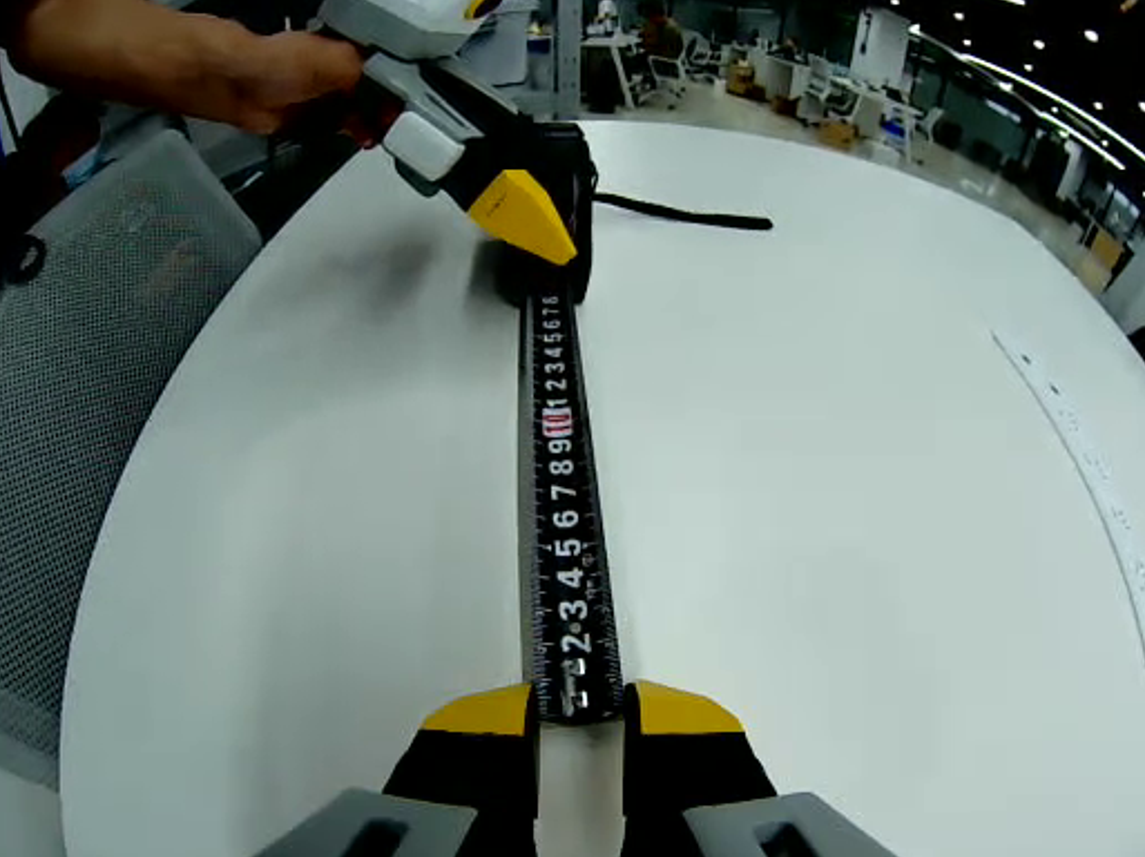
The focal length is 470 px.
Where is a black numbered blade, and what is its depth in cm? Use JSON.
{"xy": [574, 670], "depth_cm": 11.2}
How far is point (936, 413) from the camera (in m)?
0.20
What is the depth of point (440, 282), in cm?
25.6
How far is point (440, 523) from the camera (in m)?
0.16
